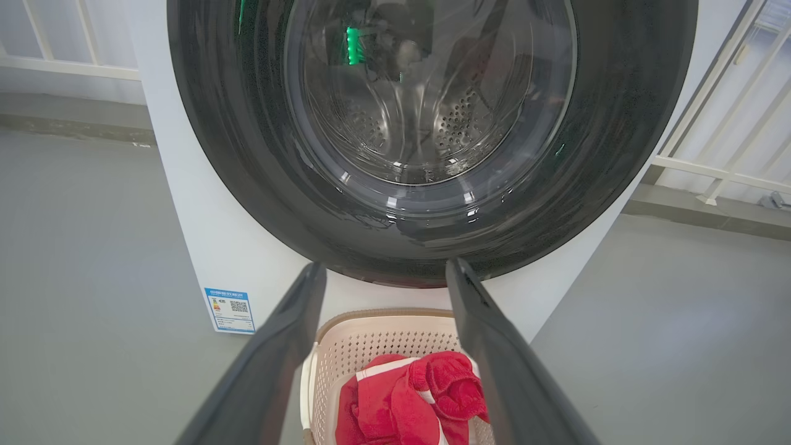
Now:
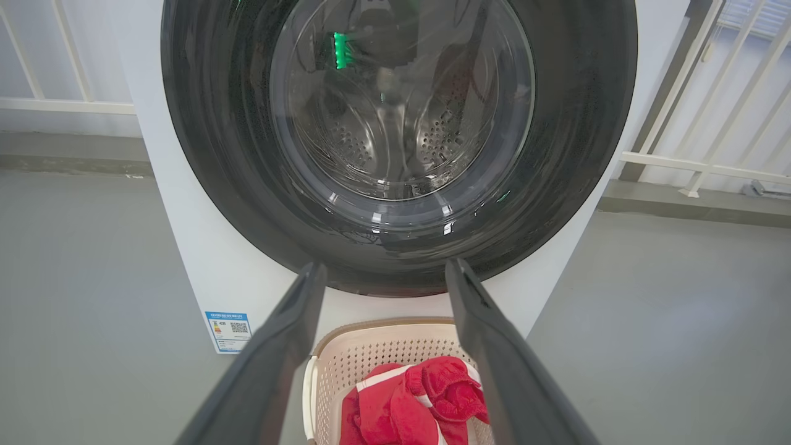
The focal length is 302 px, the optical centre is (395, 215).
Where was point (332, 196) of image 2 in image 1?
[344, 176]
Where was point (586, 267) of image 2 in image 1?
[596, 269]
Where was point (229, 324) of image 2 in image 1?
[229, 302]
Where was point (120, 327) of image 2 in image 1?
[119, 298]
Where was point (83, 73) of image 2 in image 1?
[92, 36]
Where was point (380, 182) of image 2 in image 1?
[395, 164]
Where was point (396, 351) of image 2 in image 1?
[399, 342]
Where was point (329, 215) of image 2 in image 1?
[341, 196]
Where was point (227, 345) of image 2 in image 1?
[226, 323]
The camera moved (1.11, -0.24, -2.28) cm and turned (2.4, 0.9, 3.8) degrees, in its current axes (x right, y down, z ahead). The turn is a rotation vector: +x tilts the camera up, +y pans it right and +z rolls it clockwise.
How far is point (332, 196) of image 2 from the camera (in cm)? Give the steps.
Same point in image 1: (344, 176)
Lens distortion: small
Without the rotation = (344, 176) rotated by (-2.4, -0.9, -3.8) degrees = (337, 192)
Disparity in x = 337 - 332 = 5 px, too small to triangulate
Depth ~ 38.9 cm
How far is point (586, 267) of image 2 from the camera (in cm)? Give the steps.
Same point in image 1: (596, 269)
Lens distortion: small
Without the rotation = (596, 269) rotated by (-2.4, -0.9, -3.8) degrees = (594, 268)
Disparity in x = 594 - 586 = 8 px, too small to triangulate
Depth ~ 87.3 cm
